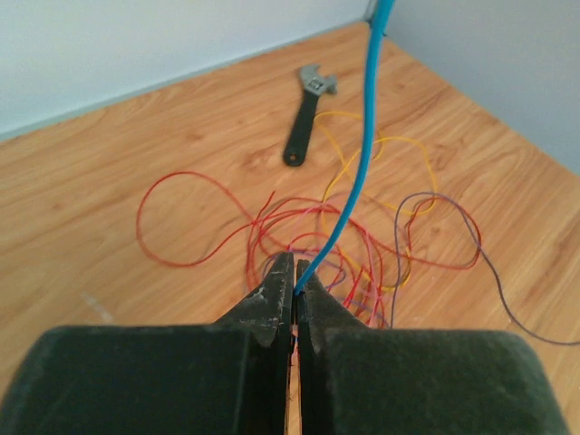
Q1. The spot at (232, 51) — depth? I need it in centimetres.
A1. It's 49.2 cm away.

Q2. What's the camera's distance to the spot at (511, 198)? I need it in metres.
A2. About 0.435 m.

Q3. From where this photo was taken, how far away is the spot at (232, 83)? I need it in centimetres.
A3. Somewhere near 44.8 cm.

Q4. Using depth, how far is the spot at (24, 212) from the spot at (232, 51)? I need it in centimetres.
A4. They're about 33.3 cm apart.

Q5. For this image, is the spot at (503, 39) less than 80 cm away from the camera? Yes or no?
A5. yes

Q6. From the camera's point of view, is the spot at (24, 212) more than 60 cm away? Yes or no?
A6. no

